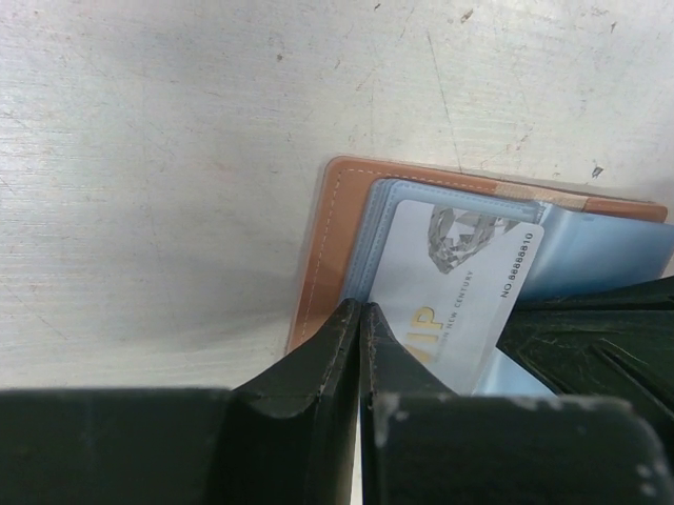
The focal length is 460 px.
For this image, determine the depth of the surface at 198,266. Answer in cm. 13.5
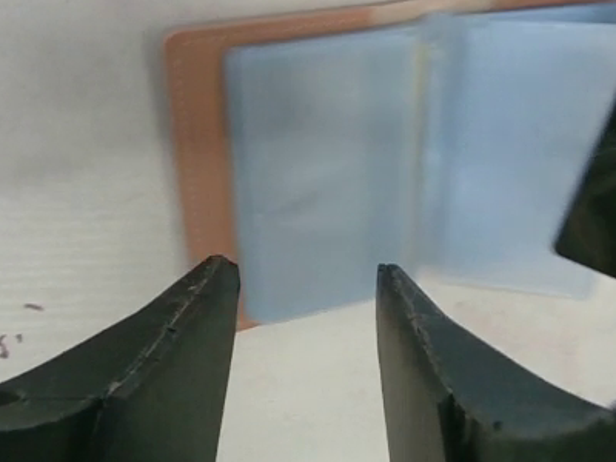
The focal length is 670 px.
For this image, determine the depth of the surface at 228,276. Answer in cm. 15.7
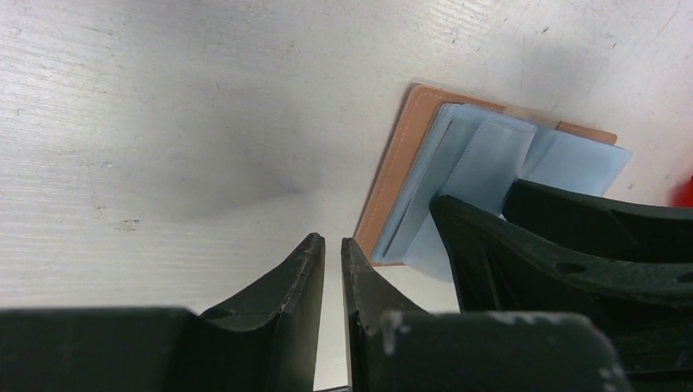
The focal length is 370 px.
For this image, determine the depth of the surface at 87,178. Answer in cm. 13.5
